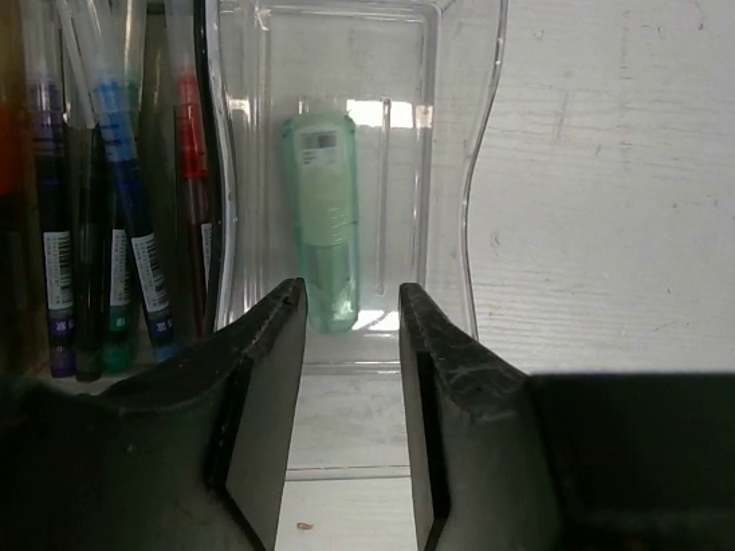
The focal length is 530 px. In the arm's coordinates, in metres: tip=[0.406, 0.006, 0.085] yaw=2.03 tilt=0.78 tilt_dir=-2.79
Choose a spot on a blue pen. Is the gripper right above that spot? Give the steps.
Blue pen: pixel (82, 4)
Going straight down, the gripper lands at: (341, 262)
Offset right in the picture ≈ -0.082 m
Offset up in the picture ≈ 0.086 m
Picture right, in the arm's axes = (cos(yaw), sin(yaw)) = (cos(2.03), sin(2.03)) = (-0.443, 0.896)
Picture up, in the arm's axes = (-sin(yaw), cos(yaw)) = (-0.896, -0.443)
Move = offset right × picture right + offset up × picture up = -0.082 × (-0.443, 0.896) + 0.086 × (-0.896, -0.443) = (-0.041, -0.112) m
Target = tip + move = (0.406, 0.006) + (-0.041, -0.112) = (0.365, -0.106) m
Distance to move = √((-0.041)² + (-0.112)²) = 0.119 m
Lined up (within 0.02 m)? 0.119 ≥ 0.02, so no
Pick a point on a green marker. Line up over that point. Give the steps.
Green marker: pixel (318, 138)
Going straight down, the gripper lands at: (341, 262)
Offset right in the picture ≈ -0.008 m
Offset up in the picture ≈ 0.046 m
Picture right, in the arm's axes = (cos(yaw), sin(yaw)) = (cos(2.03), sin(2.03)) = (-0.443, 0.896)
Picture up, in the arm's axes = (-sin(yaw), cos(yaw)) = (-0.896, -0.443)
Move = offset right × picture right + offset up × picture up = -0.008 × (-0.443, 0.896) + 0.046 × (-0.896, -0.443) = (-0.038, -0.028) m
Target = tip + move = (0.406, 0.006) + (-0.038, -0.028) = (0.368, -0.022) m
Distance to move = √((-0.038)² + (-0.028)²) = 0.047 m
Lined up before the move (within 0.02 m)? 0.047 ≥ 0.02, so no
